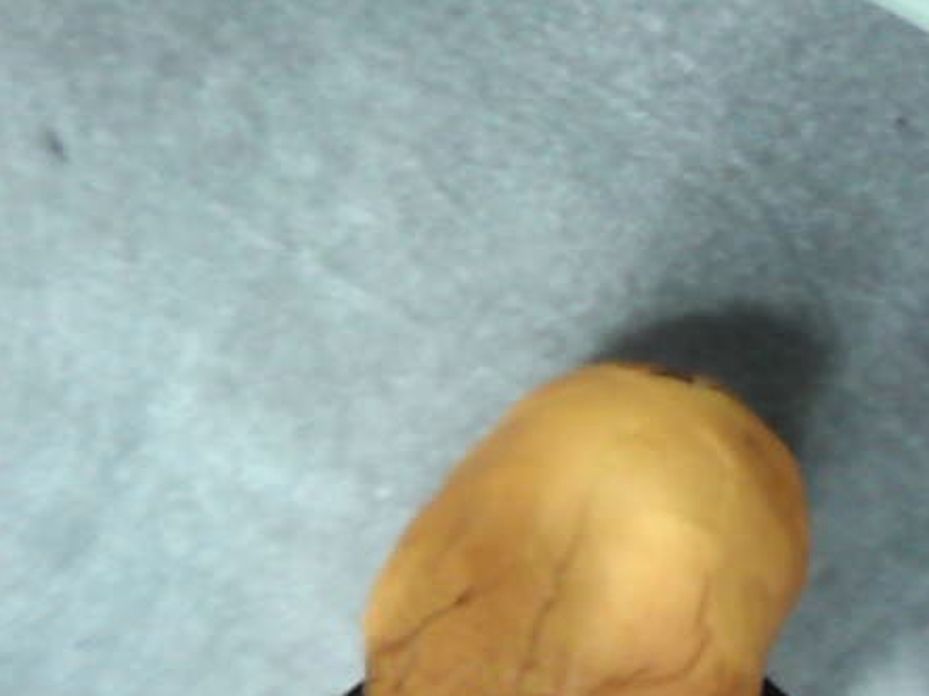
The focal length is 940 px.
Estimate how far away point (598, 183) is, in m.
0.129
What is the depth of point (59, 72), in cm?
14.1
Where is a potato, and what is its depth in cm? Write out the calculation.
Position in the image: (577, 611)
Edges: (367, 669), (759, 689)
Size in the image = √((759 - 367)² + (689 - 669)²) = 393 px
True size ≈ 4.2 cm
Distance = focal length × true size / size in the image = 940 × 4.2 / 393 = 10.0 cm
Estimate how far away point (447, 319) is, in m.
0.138
